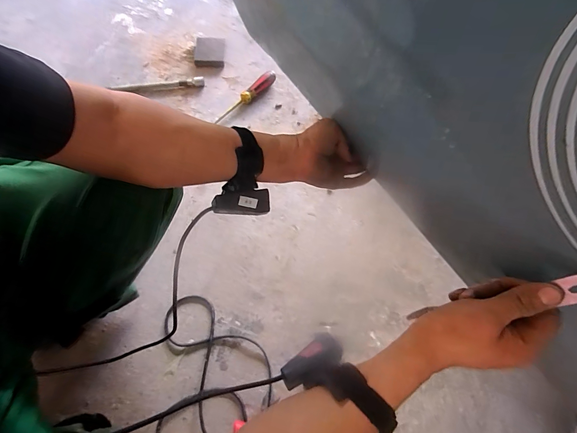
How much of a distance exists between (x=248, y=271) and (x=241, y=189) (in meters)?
0.321

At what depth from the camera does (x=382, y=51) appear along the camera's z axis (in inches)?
13.02

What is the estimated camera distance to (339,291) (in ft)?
2.197

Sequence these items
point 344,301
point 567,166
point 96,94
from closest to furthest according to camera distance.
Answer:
1. point 567,166
2. point 96,94
3. point 344,301

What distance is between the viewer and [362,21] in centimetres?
32.9

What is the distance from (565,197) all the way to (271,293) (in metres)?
0.510

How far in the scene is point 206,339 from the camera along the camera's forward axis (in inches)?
24.70

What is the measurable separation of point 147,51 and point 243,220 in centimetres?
51.8

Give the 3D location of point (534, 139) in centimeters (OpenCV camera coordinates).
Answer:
(18.2, -5.7, 25.0)

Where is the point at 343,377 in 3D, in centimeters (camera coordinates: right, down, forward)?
(5.2, 15.3, 31.0)

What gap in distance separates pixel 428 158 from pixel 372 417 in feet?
0.835

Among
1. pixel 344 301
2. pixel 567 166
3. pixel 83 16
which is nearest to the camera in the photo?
pixel 567 166

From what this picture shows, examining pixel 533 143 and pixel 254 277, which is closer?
pixel 533 143

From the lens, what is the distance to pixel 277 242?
2.312 feet

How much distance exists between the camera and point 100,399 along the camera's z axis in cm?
57.8

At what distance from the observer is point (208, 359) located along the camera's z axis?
0.617 m

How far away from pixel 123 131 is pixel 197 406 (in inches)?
20.91

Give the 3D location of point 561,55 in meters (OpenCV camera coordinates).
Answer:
(0.160, -0.094, 0.199)

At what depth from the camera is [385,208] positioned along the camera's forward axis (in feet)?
2.435

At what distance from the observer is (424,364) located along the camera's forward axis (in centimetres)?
29.4

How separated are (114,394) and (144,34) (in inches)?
33.67

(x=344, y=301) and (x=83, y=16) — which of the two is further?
(x=83, y=16)

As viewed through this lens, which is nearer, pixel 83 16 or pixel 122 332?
pixel 122 332
